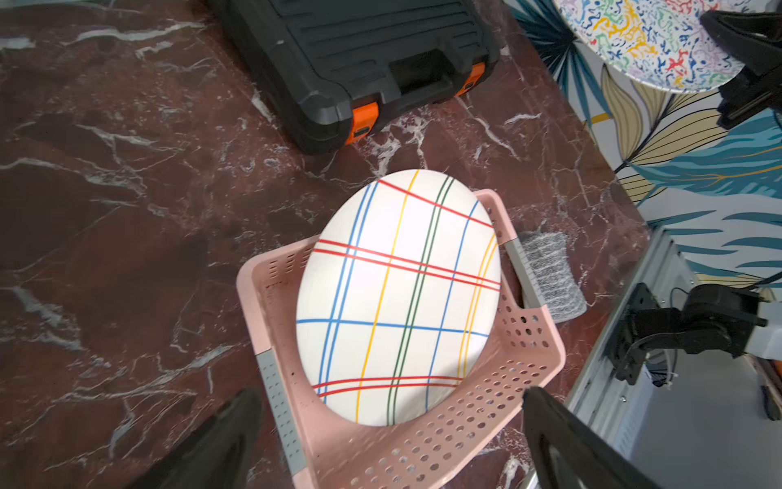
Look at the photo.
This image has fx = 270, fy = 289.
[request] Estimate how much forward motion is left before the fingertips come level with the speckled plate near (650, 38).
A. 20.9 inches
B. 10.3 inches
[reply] B
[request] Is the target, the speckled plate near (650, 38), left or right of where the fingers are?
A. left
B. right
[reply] B
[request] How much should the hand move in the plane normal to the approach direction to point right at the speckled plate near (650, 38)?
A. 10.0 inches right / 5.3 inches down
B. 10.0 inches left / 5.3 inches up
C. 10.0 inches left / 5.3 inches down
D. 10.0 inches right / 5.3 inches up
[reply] D
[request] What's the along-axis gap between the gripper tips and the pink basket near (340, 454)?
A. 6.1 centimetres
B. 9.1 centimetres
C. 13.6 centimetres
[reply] B
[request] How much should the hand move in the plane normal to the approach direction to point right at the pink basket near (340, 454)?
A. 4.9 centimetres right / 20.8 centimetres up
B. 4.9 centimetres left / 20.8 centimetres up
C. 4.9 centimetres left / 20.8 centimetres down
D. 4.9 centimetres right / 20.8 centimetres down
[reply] C
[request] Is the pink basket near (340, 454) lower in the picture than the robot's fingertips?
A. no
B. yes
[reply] B
